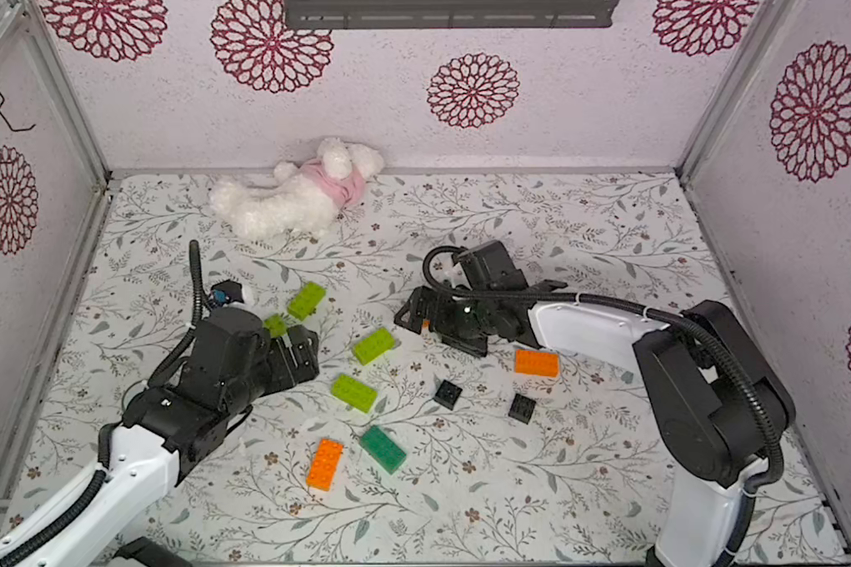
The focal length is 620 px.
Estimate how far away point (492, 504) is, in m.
0.839
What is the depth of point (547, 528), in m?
0.823
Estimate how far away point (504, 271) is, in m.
0.785
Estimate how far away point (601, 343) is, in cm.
61.6
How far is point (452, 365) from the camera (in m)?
0.972
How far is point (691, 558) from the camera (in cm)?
62.2
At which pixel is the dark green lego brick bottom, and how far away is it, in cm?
(373, 440), 87.9 cm
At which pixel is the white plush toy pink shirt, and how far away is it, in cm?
(307, 199), 107.1 cm
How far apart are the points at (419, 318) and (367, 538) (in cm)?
29.7
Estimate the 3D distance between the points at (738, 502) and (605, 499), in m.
0.306
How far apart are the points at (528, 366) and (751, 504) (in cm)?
41.4
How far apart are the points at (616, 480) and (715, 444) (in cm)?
41.2
